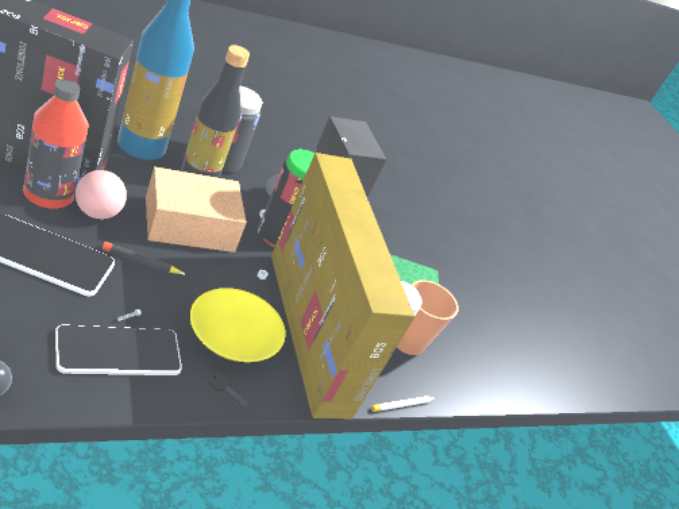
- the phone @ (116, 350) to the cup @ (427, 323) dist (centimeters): 41
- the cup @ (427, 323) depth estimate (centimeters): 107
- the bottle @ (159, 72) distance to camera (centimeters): 114
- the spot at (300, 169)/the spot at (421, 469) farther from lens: spot at (421, 469)
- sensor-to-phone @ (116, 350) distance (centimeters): 93
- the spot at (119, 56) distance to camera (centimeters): 101
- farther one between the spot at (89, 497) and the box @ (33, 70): spot at (89, 497)
